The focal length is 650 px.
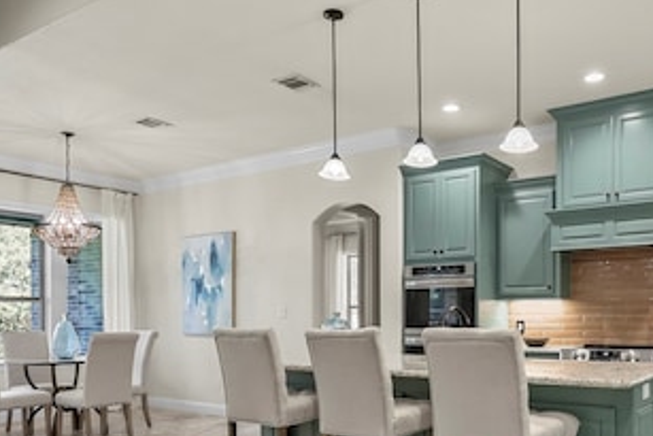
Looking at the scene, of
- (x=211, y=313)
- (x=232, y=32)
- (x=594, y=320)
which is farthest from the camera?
(x=211, y=313)

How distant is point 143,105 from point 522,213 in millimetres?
3214

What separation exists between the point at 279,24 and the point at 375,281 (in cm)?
288

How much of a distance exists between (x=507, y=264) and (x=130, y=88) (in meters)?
3.27

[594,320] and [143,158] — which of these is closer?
[594,320]

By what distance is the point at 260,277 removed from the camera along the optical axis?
280 inches

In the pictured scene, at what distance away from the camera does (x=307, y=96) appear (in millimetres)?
5304

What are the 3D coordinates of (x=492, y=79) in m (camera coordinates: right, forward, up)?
(1.21, 4.78, 0.98)

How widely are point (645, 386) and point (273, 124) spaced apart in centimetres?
420

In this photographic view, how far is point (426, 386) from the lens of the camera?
10.3ft

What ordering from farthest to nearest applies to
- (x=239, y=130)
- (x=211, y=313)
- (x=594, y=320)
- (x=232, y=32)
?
(x=211, y=313), (x=239, y=130), (x=594, y=320), (x=232, y=32)

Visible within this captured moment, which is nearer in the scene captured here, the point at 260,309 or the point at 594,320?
the point at 594,320

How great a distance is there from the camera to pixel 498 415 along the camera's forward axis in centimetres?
228

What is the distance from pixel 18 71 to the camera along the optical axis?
489cm

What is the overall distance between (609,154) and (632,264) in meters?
0.93

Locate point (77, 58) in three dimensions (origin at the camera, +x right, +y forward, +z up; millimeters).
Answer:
(-1566, 4626, 987)

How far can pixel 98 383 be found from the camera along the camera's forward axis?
5.65m

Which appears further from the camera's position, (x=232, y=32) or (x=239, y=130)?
(x=239, y=130)

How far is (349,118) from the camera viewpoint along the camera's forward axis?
5773 mm

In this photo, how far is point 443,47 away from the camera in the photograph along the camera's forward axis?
429 cm

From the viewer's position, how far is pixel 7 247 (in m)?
7.48

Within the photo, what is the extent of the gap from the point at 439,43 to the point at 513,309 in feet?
8.44

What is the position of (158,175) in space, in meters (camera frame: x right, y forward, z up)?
(-1.94, 8.19, 0.45)
